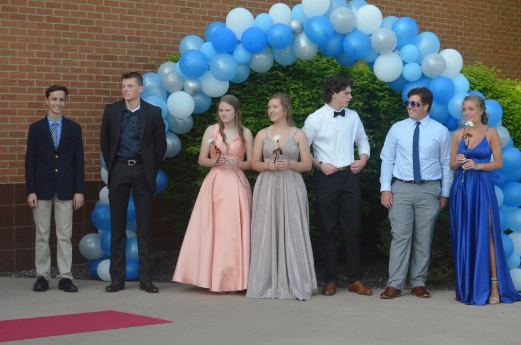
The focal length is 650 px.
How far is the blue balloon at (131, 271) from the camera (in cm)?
680.5
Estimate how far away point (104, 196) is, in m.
6.91
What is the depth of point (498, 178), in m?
6.37
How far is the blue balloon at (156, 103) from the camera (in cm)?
664.5
